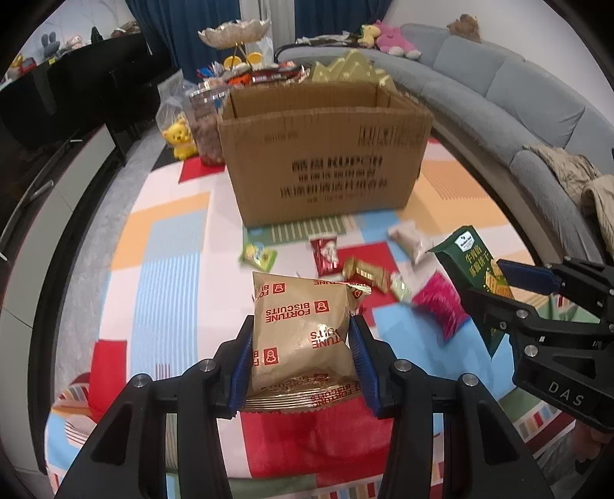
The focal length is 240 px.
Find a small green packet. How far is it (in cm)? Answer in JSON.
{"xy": [256, 255], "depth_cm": 27.0}
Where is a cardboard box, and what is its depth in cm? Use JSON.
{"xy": [307, 149], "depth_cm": 21.8}
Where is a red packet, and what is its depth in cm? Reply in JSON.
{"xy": [322, 245], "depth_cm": 26.7}
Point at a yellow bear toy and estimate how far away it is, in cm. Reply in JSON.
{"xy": [177, 136], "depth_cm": 38.5}
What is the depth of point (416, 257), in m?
0.253
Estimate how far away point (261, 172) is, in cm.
23.3
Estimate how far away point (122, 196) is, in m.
1.045
